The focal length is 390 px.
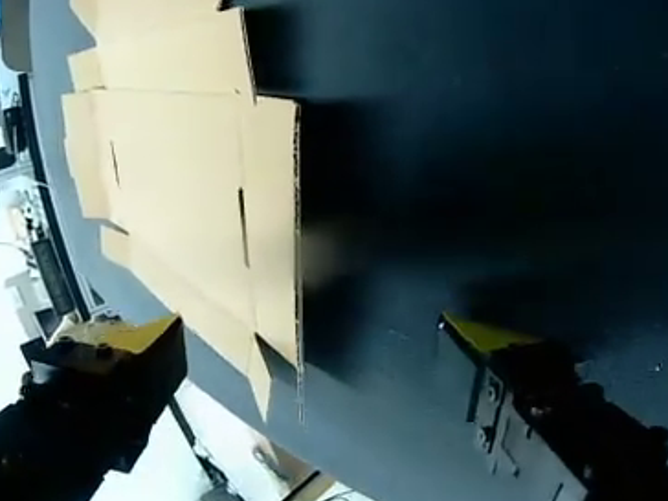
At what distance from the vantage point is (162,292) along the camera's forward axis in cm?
32.0

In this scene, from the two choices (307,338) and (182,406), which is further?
(182,406)

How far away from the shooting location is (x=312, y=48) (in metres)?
0.125

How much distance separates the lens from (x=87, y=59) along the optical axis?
26.4 centimetres

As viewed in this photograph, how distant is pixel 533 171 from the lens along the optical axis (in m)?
0.095

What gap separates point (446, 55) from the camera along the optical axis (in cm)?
9.7

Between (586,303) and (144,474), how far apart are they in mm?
4932

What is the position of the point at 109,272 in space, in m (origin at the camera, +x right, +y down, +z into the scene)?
(-0.303, 0.040, 0.463)

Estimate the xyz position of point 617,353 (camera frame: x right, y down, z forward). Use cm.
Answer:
(8.9, 3.7, 9.6)

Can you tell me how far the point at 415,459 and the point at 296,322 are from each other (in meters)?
0.099

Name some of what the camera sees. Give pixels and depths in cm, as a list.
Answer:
- box (184, 153): 20.1 cm

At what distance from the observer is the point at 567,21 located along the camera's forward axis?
2.79 inches

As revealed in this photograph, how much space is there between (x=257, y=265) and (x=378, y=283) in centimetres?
6.7

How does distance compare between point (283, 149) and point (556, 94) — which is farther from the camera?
point (283, 149)

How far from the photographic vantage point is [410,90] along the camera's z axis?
109mm

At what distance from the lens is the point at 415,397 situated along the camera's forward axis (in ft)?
0.531

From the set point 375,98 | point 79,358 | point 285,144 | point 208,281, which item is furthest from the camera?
point 208,281

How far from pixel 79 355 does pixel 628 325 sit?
0.483 ft
